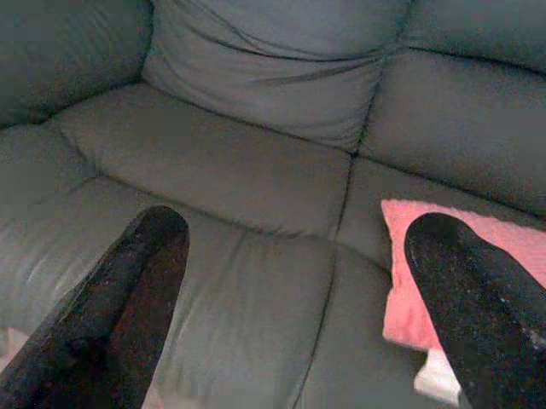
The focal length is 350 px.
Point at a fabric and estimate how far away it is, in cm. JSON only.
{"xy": [266, 181], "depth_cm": 59.2}
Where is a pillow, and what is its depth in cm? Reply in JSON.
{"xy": [408, 327], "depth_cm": 37.7}
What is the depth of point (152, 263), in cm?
7.3
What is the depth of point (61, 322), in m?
0.058
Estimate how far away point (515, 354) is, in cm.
6.1
